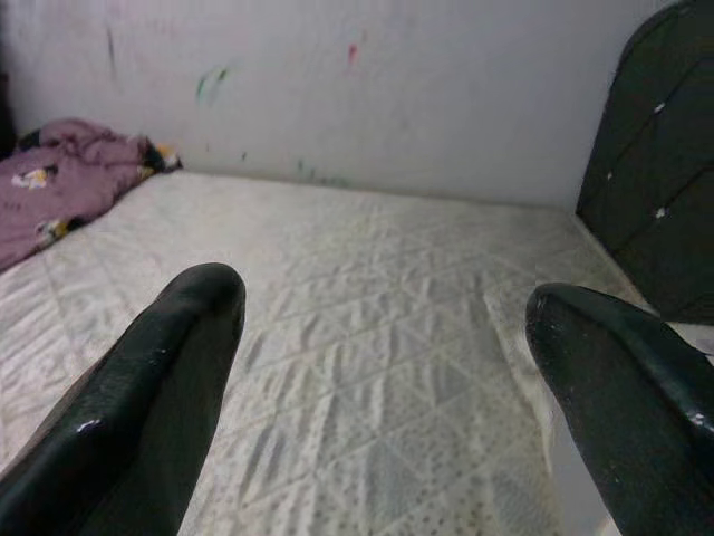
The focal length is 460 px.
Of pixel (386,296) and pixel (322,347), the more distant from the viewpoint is pixel (386,296).
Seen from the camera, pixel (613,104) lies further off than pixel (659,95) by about 21 centimetres.
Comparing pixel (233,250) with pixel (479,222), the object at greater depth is pixel (479,222).
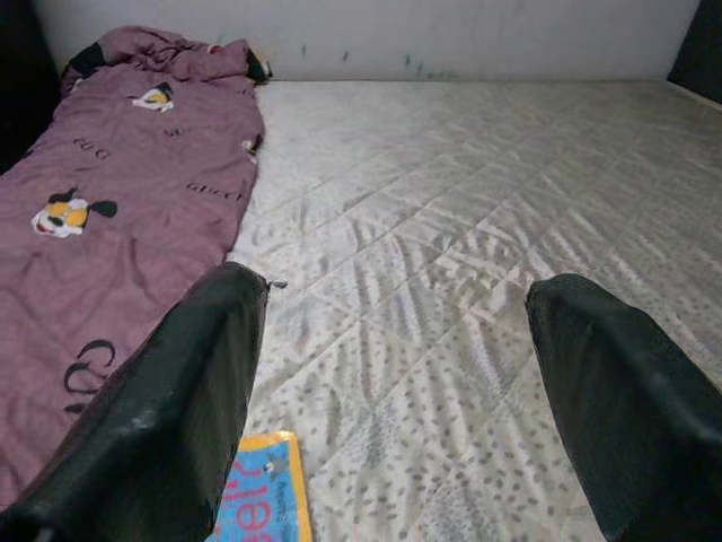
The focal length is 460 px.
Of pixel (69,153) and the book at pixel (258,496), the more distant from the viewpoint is pixel (69,153).
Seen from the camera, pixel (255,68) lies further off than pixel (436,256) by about 56 centimetres.
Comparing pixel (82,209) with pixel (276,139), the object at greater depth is pixel (276,139).
